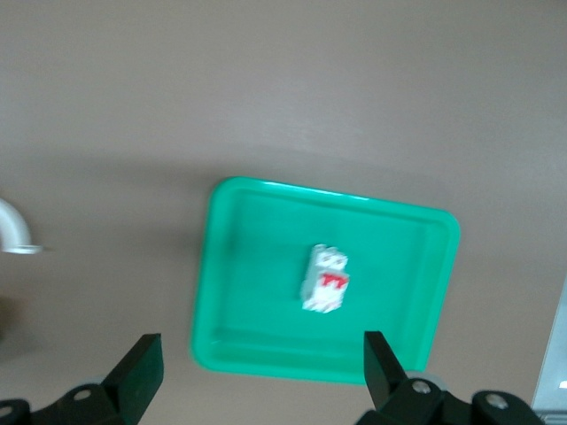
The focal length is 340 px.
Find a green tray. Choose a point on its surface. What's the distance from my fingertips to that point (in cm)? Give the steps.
Where the fingertips would meet: at (263, 338), depth ≈ 16.4 cm
Green tray: at (252, 328), depth ≈ 48.0 cm
Forward = object depth - fingertip depth = 48.0 - 16.4 = 31.6 cm
Right of the fingertips ≈ -3.5 cm
Down from the fingertips ≈ 10.1 cm
Straight-line distance = √(forward² + right² + down²) = √(31.6² + (-3.5)² + 10.1²) = 33.4 cm
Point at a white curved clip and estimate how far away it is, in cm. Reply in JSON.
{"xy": [14, 234], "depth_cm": 40.9}
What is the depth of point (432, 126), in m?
0.459
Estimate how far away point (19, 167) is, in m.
0.413
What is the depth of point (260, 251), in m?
0.463
